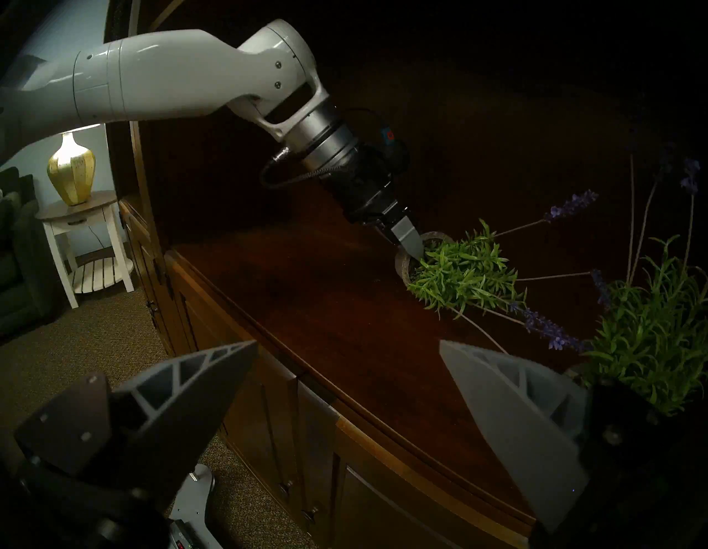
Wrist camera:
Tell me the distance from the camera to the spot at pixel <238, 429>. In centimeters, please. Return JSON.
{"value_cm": 56.2}
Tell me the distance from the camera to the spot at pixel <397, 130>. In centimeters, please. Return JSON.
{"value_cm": 41.9}
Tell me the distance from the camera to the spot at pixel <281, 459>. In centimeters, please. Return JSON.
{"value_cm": 40.9}
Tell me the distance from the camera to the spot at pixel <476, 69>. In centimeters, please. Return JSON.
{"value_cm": 31.0}
